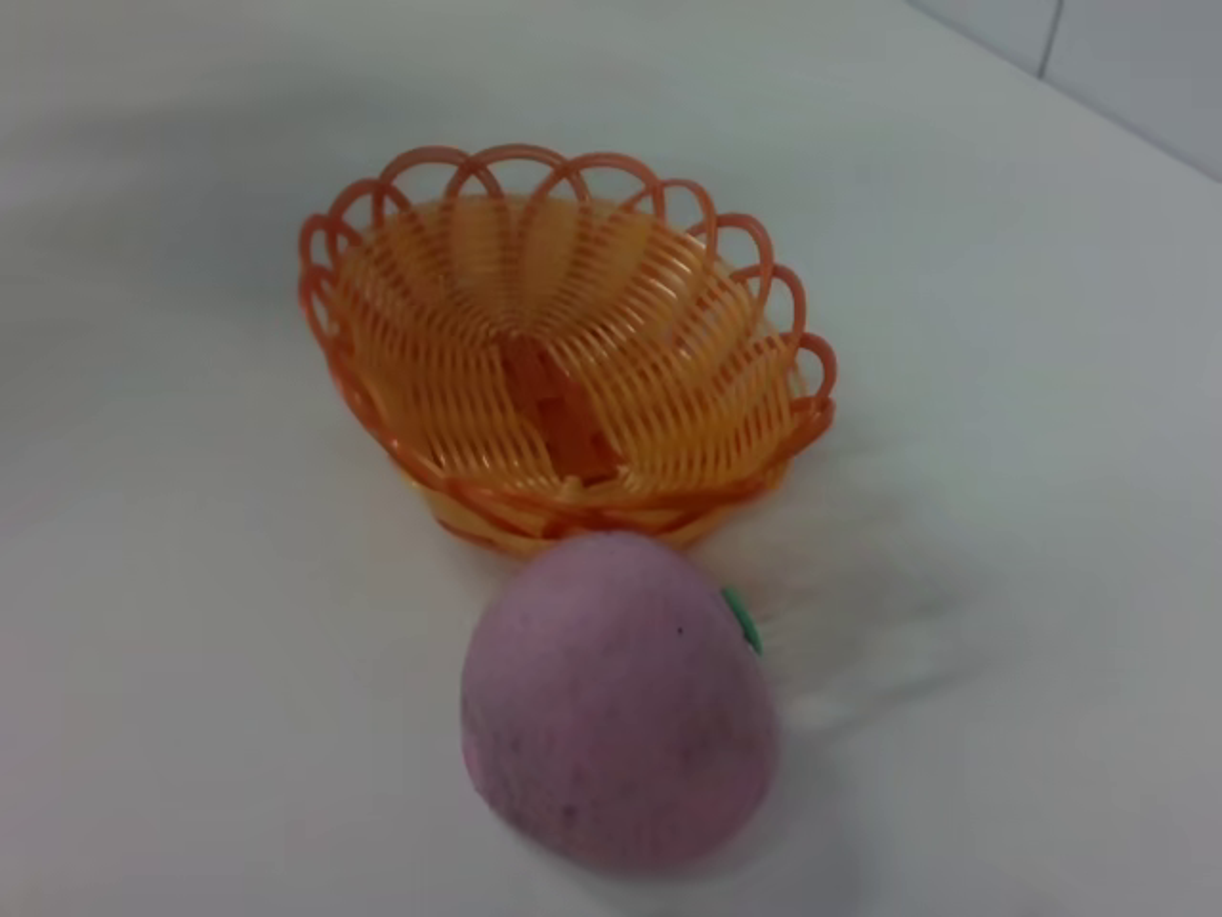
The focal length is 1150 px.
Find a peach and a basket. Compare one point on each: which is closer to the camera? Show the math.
Peach: pixel (615, 726), depth ≈ 20.7 cm
Basket: pixel (564, 373), depth ≈ 33.1 cm
Comparison: 20.7 < 33.1
Answer: peach
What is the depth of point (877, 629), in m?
0.27
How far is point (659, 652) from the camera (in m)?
0.21
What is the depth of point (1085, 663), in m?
0.27
